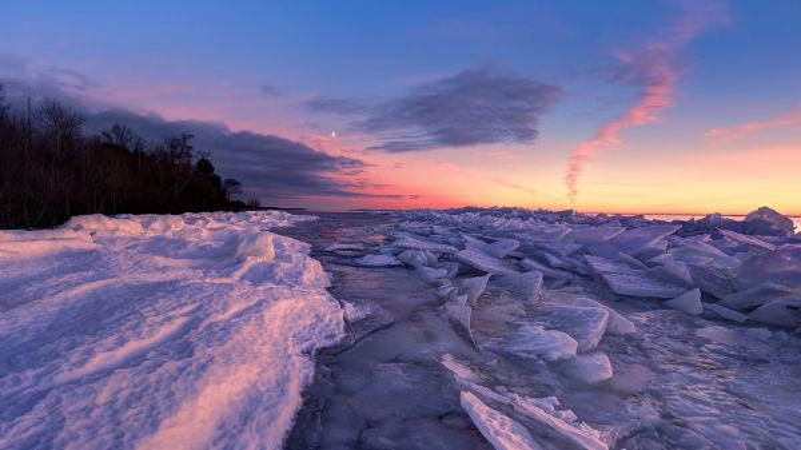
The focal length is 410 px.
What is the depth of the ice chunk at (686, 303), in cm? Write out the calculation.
Edge pixels: (664, 303), (703, 303)
Real size ~ 36.7 cm
Size in the image = 703 - 664 = 39 px
Distance = focal length * real size / size in the image = 410 * 36.7 / 39 = 385.8 cm
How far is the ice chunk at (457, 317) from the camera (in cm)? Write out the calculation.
Edge pixels: (452, 298), (474, 345)
Real size ~ 40.9 cm
Size in the image = sqrt((474 - 452)**2 + (345 - 298)**2) = 52 px
Distance = focal length * real size / size in the image = 410 * 40.9 / 52 = 322.5 cm
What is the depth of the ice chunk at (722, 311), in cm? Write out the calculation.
Edge pixels: (703, 307), (746, 318)
Real size ~ 40.4 cm
Size in the image = sqrt((746 - 703)**2 + (318 - 307)**2) = 44 px
Distance = focal length * real size / size in the image = 410 * 40.4 / 44 = 376.5 cm
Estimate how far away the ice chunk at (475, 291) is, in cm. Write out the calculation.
Edge pixels: (490, 273), (470, 304)
Real size ~ 36.9 cm
Size in the image = sqrt((490 - 470)**2 + (304 - 273)**2) = 37 px
Distance = focal length * real size / size in the image = 410 * 36.9 / 37 = 408.9 cm
